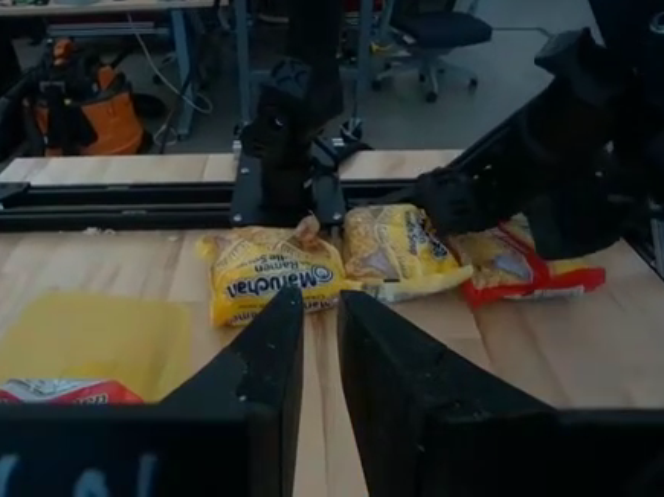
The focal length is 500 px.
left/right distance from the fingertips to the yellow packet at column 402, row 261 Right by 0.092 meters
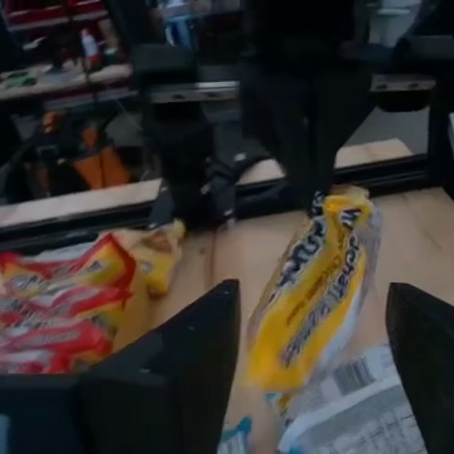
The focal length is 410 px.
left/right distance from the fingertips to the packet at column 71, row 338 Left by 0.171 meters
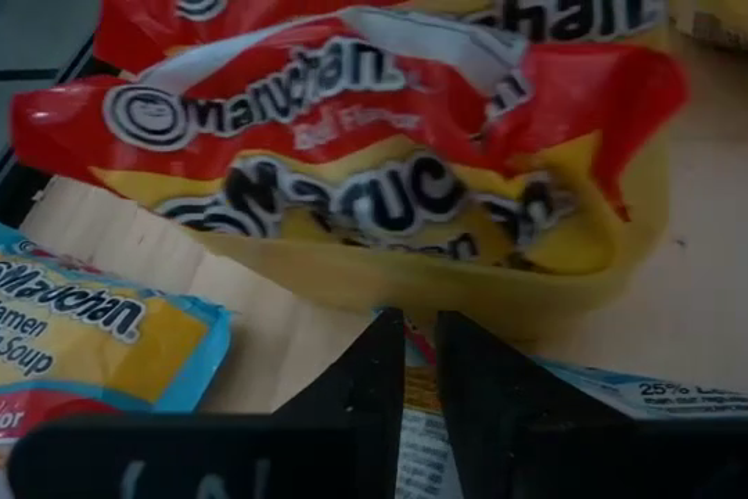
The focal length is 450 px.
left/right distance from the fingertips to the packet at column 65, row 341 Left by 0.112 meters
